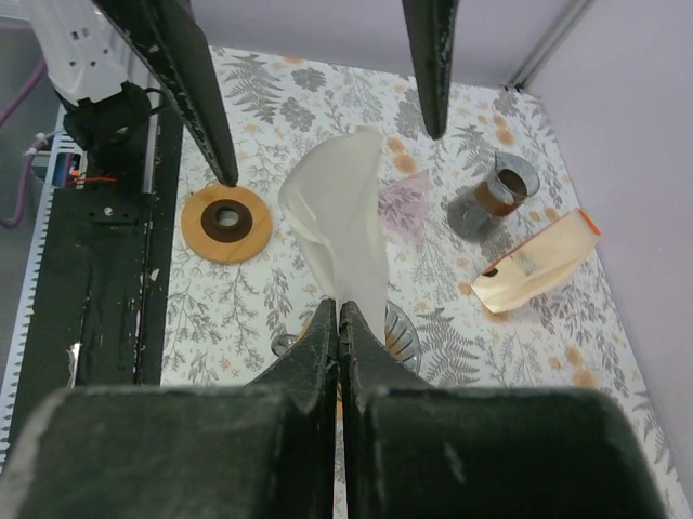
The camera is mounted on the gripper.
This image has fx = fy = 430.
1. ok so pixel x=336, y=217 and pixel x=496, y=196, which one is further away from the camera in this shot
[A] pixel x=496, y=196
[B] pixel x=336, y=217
A
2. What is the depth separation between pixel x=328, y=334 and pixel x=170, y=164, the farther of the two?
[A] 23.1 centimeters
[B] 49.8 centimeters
B
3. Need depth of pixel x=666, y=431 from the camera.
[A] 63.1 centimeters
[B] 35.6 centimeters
A
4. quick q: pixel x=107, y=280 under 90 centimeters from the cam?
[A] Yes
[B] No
A
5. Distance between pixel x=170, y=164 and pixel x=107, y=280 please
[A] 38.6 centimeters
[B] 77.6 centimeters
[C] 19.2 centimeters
C
